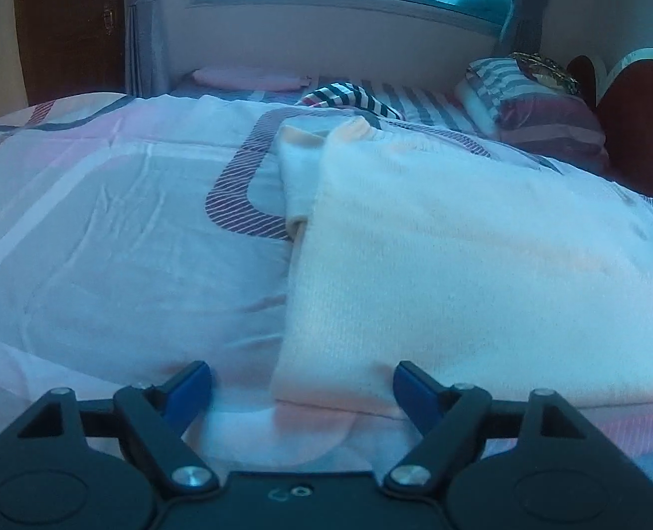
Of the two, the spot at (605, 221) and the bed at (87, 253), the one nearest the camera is the bed at (87, 253).
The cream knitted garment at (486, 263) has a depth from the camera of 22.3 cm.
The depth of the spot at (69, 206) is 22.7 cm.
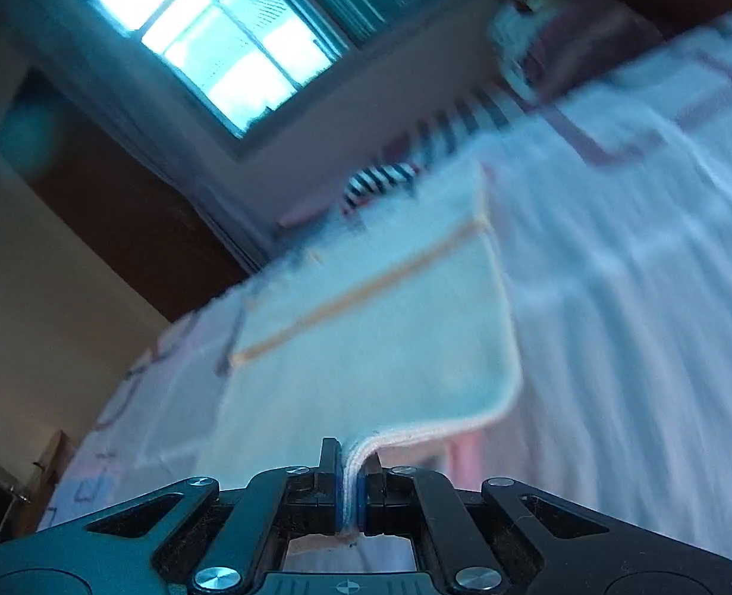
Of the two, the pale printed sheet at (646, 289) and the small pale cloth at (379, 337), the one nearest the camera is the pale printed sheet.
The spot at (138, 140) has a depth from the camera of 203.0 cm.
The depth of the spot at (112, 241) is 256.3 cm.
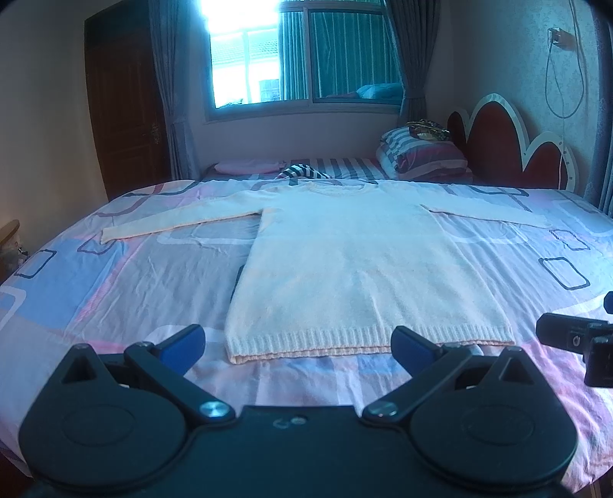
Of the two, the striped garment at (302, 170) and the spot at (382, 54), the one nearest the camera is the striped garment at (302, 170).
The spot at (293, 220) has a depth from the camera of 59.6 cm.
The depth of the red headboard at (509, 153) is 124.0 cm.
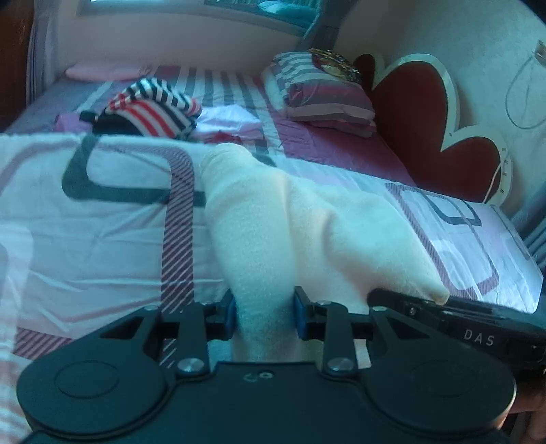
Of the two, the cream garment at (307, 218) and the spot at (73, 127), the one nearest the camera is the cream garment at (307, 218).
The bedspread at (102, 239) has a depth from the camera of 17.9 cm.
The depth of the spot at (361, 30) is 129.9 cm.
